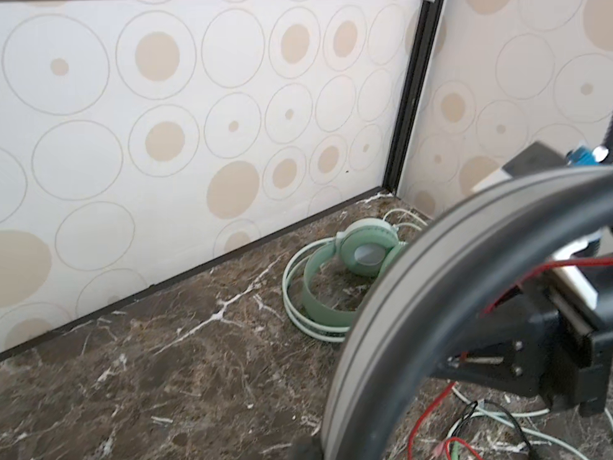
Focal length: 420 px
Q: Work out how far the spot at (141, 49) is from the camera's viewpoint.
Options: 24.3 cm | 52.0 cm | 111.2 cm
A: 52.0 cm
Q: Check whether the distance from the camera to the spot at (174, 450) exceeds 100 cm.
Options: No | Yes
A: No
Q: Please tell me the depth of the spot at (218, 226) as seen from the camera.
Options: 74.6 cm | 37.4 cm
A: 74.6 cm
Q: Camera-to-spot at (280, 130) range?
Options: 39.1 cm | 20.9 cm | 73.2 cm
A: 73.2 cm
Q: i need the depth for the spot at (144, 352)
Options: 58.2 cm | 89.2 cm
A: 58.2 cm
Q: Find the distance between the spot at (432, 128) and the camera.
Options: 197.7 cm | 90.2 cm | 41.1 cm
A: 90.2 cm
